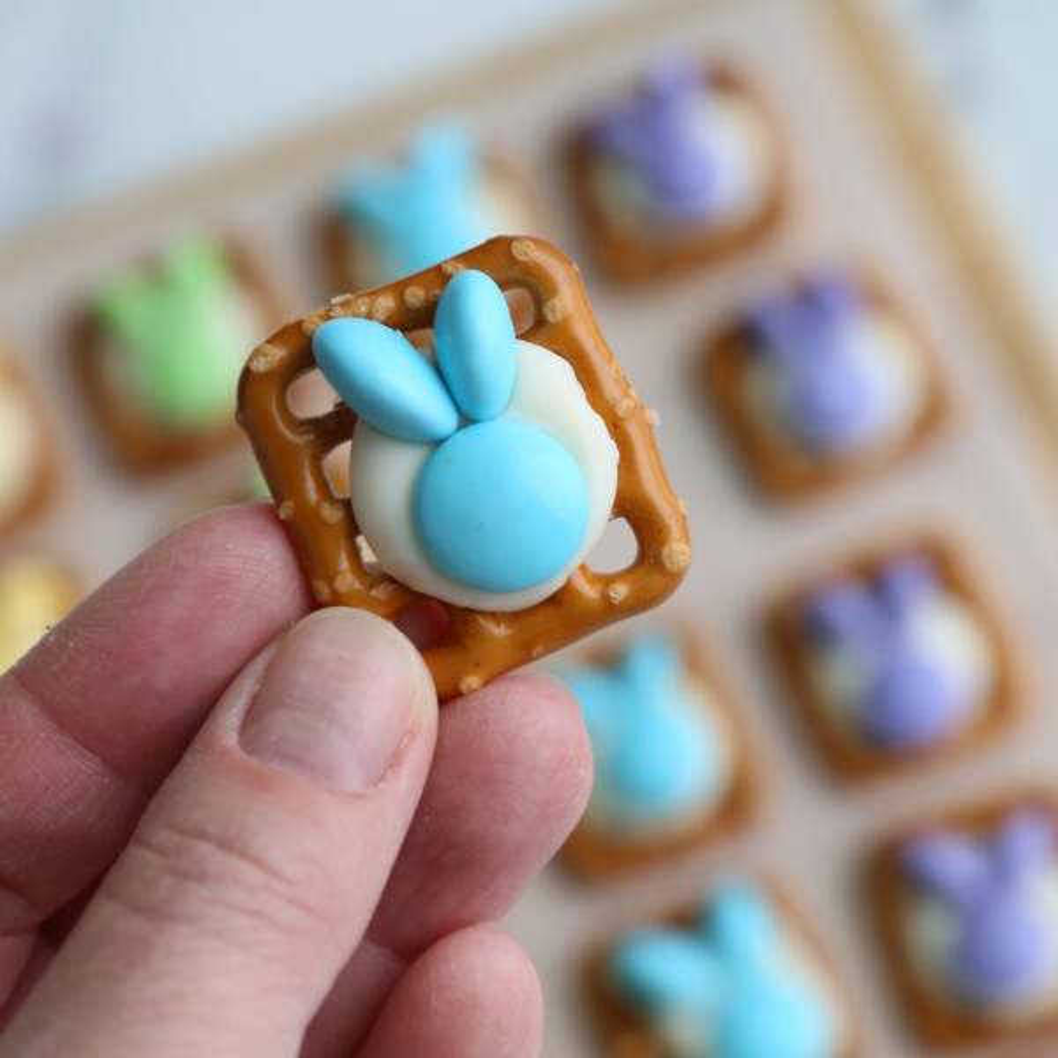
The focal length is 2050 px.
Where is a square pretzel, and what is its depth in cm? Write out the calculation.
Location: (334, 427)
Edge pixels: (260, 346), (669, 593)
Span in pixels = √((669 - 260)² + (593 - 346)²) = 478 px
Real span ≈ 3.9 cm
Distance = focal length × real span / span in pixels = 2050 × 3.9 / 478 = 16.7 cm
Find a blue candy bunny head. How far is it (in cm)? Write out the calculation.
Location: (464, 450)
Edge pixels: (365, 320), (545, 591)
Span in pixels = √((545 - 365)² + (591 - 320)²) = 325 px
Real span ≈ 2.6 cm
Distance = focal length × real span / span in pixels = 2050 × 2.6 / 325 = 16.4 cm
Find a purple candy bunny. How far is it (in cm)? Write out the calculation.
Location: (893, 655)
Edge pixels: (859, 581), (933, 743)
Span in pixels = √((933 - 859)² + (743 - 581)²) = 178 px
Real span ≈ 2.3 cm
Distance = focal length × real span / span in pixels = 2050 × 2.3 / 178 = 26.5 cm
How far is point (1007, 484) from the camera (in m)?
0.272
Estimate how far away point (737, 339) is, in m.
0.273
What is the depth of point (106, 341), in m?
0.276
